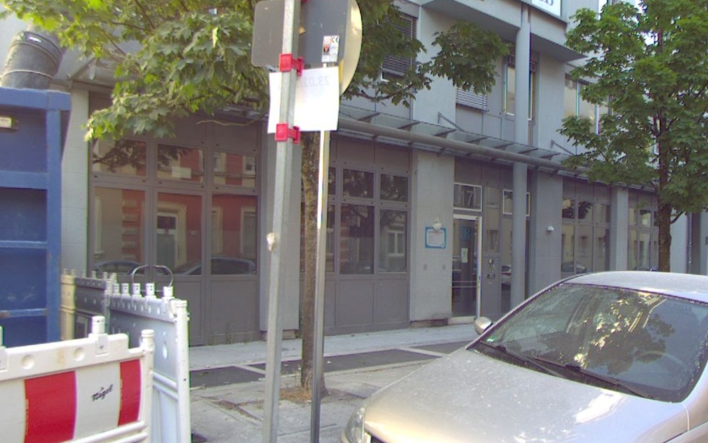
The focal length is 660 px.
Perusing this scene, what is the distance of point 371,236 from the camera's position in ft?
40.4

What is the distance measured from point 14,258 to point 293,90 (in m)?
1.75

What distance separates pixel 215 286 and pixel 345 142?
139 inches

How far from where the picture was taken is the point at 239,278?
10606 millimetres

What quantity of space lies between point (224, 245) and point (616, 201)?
1205 cm

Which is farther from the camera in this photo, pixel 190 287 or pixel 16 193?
pixel 190 287

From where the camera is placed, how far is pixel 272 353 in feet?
30.2

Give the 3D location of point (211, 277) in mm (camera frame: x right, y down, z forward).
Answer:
(-2187, 839, 10273)

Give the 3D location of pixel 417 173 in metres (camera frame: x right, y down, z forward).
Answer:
(1.26, -0.91, 12.99)

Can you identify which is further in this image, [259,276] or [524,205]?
[524,205]

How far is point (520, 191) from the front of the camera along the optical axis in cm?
1399

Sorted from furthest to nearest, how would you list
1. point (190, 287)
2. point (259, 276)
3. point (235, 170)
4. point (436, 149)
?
point (235, 170) → point (436, 149) → point (259, 276) → point (190, 287)

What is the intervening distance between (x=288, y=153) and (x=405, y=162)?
10.6 m

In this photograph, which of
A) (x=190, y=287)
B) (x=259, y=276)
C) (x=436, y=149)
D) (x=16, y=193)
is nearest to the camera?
(x=16, y=193)

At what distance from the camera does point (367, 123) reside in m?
10.7

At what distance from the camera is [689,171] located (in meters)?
9.40

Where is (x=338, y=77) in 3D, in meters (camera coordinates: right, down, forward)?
(-0.05, -0.49, 2.38)

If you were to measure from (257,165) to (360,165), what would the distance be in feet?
7.20

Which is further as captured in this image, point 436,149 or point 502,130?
point 502,130

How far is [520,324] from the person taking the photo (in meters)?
3.82

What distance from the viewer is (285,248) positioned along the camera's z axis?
2.36m

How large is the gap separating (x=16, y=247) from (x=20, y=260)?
2.5 inches

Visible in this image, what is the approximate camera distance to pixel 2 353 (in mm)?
3168
